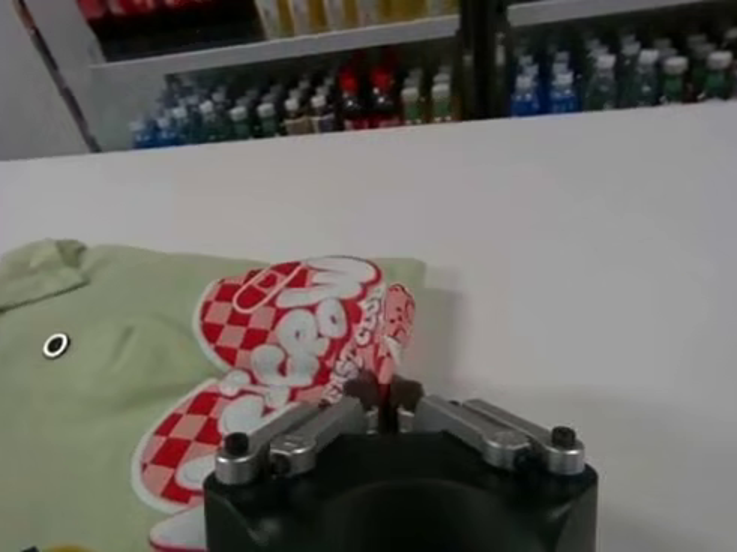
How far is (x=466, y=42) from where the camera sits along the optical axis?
0.985 metres

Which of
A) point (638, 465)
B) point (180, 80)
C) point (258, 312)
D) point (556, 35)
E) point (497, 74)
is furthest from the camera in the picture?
point (180, 80)

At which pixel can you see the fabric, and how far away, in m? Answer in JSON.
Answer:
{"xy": [81, 390], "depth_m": 0.262}

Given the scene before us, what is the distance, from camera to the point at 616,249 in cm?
28.2

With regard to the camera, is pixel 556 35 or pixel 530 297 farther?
pixel 556 35

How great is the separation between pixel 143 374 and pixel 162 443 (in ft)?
0.128

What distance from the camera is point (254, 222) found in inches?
14.50

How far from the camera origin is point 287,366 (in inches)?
9.92

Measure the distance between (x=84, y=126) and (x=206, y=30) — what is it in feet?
1.305

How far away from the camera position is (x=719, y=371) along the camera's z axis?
21.2 centimetres

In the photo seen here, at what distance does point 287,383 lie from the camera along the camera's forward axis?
10.02 inches

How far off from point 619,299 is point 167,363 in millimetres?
240

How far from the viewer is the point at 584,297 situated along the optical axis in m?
0.258

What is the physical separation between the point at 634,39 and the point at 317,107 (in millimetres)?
732

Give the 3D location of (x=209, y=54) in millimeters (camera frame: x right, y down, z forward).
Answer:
(-362, -503, 1136)

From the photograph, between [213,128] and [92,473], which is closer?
[92,473]

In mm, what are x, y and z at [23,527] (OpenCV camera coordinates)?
(-155, 113, 221)

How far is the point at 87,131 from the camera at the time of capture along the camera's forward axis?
4.103 feet
